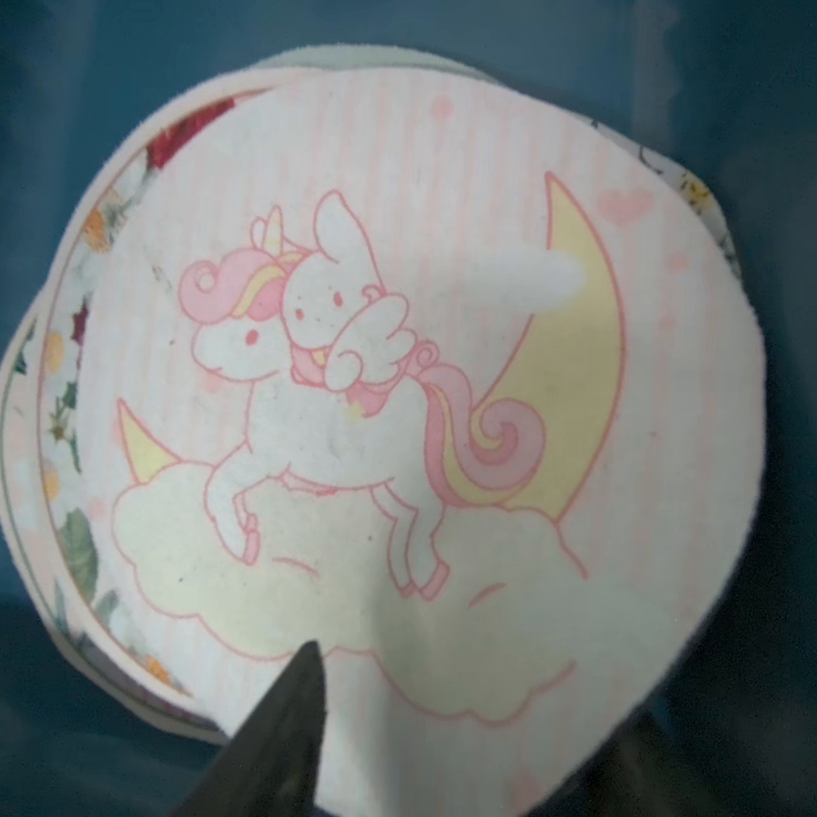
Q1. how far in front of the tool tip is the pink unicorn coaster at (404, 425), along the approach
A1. approx. 4.3 centimeters

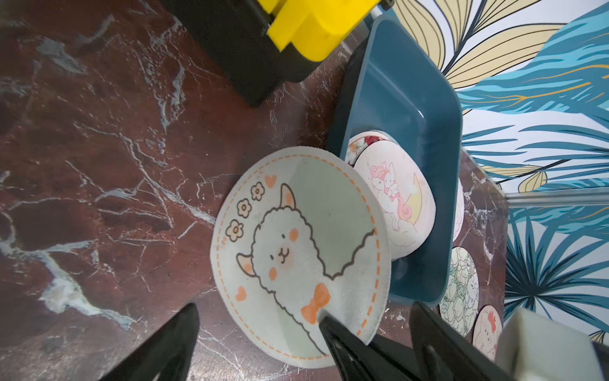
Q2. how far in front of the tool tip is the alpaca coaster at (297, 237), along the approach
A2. approx. 7.9 centimeters

